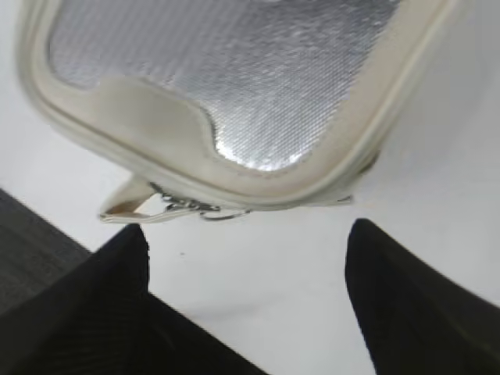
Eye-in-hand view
(1) Which way, and how far, should the hand shift sideways to be centered on the bag at (x=242, y=105), in mm? Positive means right.
Solution: -1
(2) 90 mm forward along the gripper axis — would that still leave it short of the bag at (x=242, y=105)? True or false?
Solution: False
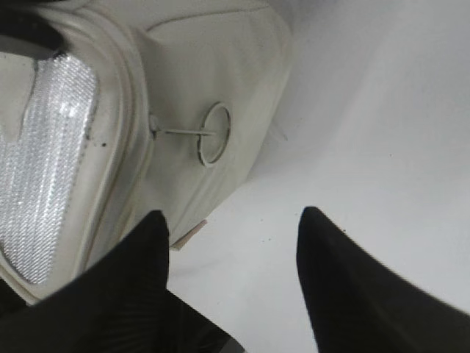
(3) Which way, and how far, should the hand shift sideways to be centered on the bag at (x=144, y=118), in mm? Positive means right.
Solution: -28
